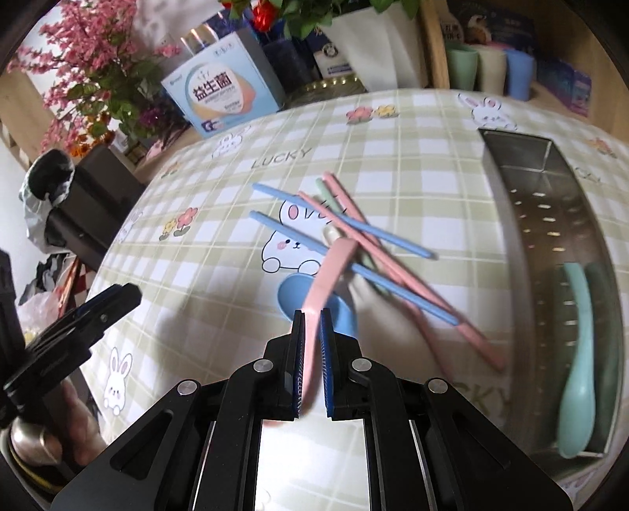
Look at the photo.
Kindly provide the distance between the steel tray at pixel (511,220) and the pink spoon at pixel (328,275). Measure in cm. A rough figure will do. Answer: about 14 cm
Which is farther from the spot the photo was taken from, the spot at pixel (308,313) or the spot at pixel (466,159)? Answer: the spot at pixel (466,159)
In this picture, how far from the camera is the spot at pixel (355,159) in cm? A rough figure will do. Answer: about 26 cm
